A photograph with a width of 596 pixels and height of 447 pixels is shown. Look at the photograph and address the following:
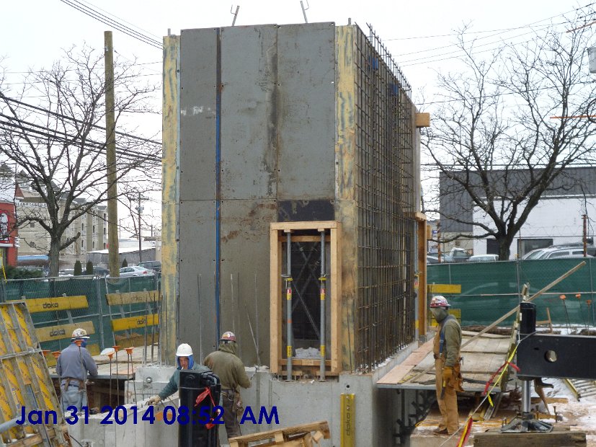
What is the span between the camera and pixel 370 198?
12.6 metres

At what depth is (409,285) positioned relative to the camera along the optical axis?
16.9 metres

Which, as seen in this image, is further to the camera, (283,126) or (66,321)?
(66,321)

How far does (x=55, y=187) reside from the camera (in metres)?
22.1

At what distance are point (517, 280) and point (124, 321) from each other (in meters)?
11.6

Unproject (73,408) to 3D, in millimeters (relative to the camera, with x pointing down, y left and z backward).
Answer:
(2932, 3567, -11484)

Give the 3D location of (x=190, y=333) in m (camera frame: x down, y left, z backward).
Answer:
(1.80, 1.75, -11.83)

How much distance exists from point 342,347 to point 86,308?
30.6 feet

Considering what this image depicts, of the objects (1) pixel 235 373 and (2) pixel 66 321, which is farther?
(2) pixel 66 321

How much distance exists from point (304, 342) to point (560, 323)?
485 inches

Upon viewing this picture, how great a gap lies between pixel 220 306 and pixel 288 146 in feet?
9.25

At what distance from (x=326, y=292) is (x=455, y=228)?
4203cm

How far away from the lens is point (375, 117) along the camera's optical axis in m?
12.9

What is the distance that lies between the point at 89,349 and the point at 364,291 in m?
8.75

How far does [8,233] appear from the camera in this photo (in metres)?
25.3

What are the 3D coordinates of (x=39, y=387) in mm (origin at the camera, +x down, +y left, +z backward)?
(2279, 3586, -10062)

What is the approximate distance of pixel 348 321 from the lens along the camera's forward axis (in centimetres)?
1123

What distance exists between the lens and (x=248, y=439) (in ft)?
31.2

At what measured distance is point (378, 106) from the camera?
13258 millimetres

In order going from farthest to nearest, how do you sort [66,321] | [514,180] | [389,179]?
[514,180] → [66,321] → [389,179]

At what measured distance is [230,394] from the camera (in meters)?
10.4

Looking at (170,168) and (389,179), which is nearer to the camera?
(170,168)

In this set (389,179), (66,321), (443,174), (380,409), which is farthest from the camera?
(443,174)
